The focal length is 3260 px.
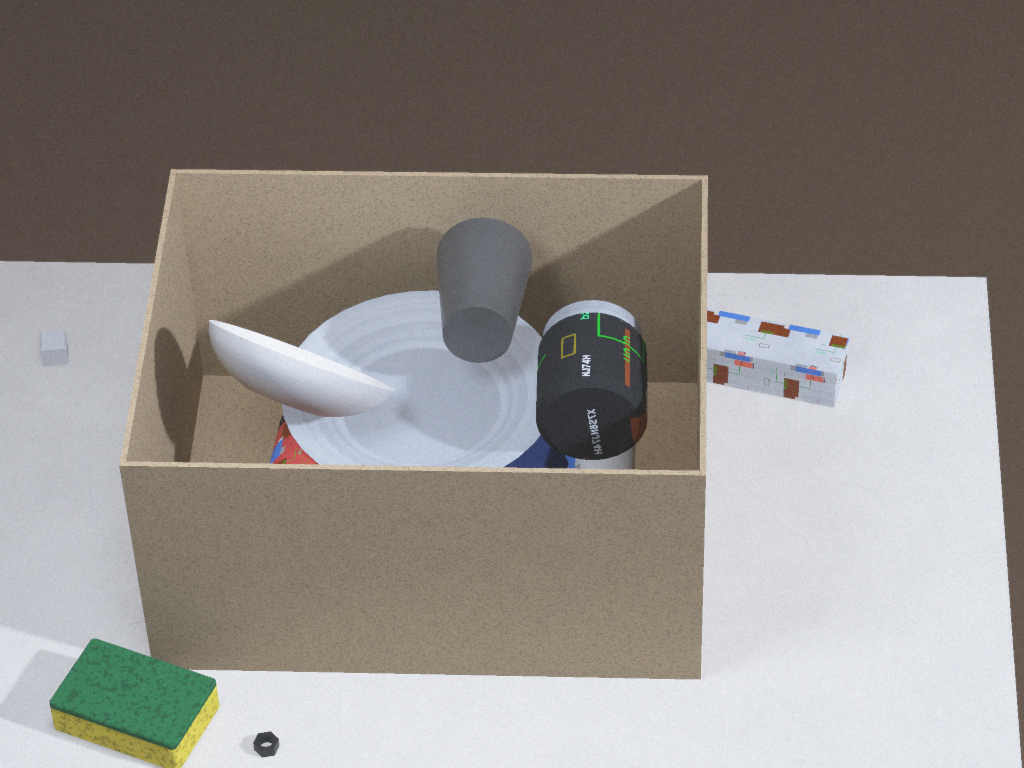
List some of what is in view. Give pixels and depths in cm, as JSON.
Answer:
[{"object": "bowl", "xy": [294, 374], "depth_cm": 228.2}, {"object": "sponge", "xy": [134, 704], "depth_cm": 232.2}]

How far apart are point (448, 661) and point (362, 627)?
7.1cm

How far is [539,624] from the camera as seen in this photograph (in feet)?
7.640

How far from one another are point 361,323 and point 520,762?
1.183 ft

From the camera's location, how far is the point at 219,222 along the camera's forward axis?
2.466 metres

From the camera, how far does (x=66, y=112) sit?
3987 mm

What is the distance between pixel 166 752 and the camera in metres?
2.304

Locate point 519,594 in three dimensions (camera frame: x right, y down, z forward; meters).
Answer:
(0.005, 0.149, 2.306)

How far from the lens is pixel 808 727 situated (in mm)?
2333

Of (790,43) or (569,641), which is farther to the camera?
(790,43)

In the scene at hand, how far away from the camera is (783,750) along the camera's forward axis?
2.319 meters

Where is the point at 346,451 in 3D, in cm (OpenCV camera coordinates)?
(-12.0, 4.9, 236.6)

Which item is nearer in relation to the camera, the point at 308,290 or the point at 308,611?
the point at 308,611

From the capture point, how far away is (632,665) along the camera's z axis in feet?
7.733

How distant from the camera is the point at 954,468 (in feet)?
8.209

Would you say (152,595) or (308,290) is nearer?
(152,595)

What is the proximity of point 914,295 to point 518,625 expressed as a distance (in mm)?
504

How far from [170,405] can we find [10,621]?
0.199 metres
